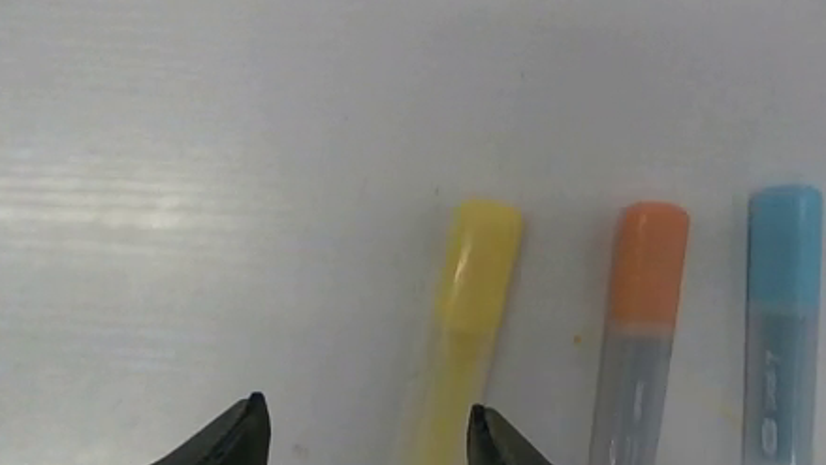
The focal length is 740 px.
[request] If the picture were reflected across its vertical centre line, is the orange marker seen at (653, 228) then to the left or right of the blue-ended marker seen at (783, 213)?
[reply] right
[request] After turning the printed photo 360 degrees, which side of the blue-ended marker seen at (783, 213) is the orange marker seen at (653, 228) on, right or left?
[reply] left
